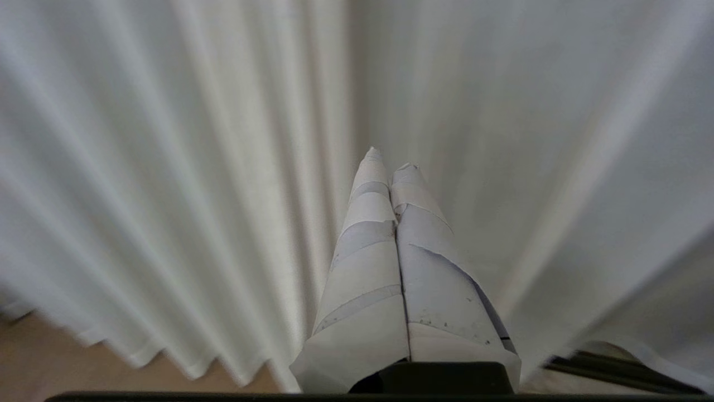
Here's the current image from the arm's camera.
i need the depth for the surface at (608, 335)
113.5 cm.
